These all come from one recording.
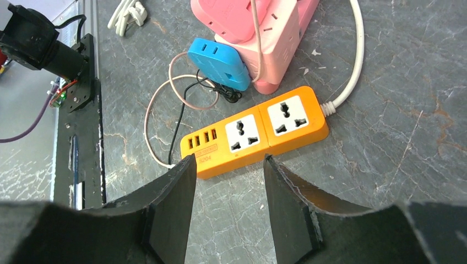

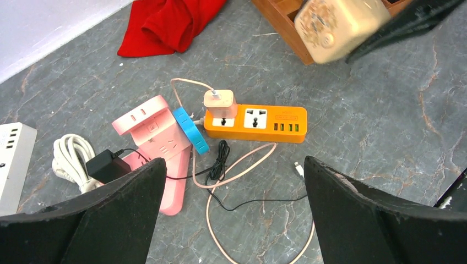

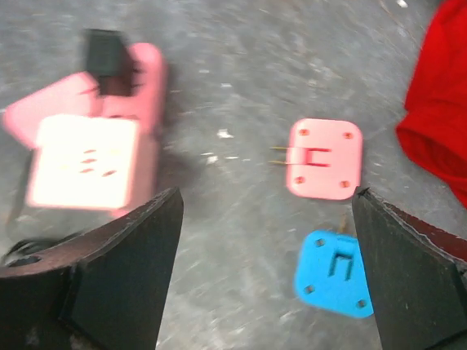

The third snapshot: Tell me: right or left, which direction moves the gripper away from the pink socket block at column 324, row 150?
left
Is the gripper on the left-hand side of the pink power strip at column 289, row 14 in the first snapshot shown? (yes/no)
yes
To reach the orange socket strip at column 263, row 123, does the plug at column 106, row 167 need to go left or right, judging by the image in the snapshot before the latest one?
right
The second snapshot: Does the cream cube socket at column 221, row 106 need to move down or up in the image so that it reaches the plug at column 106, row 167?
down
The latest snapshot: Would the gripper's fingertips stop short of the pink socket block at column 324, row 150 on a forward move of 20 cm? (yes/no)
no
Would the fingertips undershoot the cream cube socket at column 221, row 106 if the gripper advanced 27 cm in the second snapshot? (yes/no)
no
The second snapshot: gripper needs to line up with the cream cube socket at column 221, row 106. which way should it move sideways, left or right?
left
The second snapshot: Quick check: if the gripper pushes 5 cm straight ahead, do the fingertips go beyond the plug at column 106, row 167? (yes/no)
no
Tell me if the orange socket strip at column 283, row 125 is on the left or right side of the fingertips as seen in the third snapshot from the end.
right
